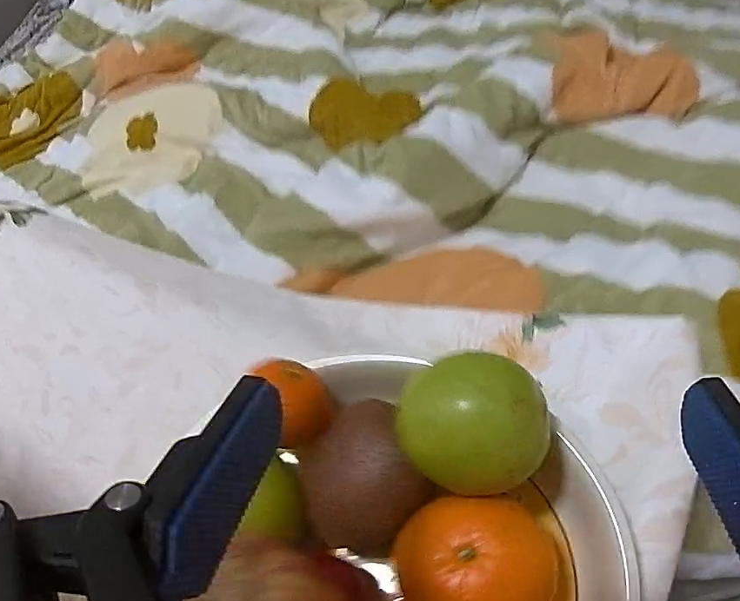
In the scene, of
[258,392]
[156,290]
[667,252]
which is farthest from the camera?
[667,252]

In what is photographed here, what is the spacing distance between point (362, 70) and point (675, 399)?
72.3 centimetres

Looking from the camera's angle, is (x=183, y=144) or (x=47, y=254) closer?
(x=47, y=254)

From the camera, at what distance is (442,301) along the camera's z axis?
1.463ft

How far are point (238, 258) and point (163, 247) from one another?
12.9cm

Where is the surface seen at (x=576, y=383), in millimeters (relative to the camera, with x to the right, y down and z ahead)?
(94, 40, 235)

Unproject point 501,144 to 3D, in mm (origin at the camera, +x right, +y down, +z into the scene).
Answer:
(148, -179, 581)

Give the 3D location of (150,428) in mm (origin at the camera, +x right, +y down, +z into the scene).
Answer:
(-124, 72, 275)

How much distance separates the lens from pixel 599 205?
540 mm

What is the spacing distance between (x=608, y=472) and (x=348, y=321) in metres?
0.17

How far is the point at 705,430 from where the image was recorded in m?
0.09

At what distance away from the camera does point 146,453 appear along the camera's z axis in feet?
0.87

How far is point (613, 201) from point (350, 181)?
0.943 feet

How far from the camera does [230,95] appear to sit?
2.421 feet

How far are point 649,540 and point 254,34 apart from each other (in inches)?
36.51

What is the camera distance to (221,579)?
137mm

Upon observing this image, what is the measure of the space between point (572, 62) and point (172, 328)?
1.949 feet

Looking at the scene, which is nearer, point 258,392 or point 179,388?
point 258,392

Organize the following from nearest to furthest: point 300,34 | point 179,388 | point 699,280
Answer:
point 179,388 < point 699,280 < point 300,34

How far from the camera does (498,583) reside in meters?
0.15

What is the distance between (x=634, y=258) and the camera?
433 mm

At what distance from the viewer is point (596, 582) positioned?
0.546 ft

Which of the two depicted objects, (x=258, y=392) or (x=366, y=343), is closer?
(x=258, y=392)
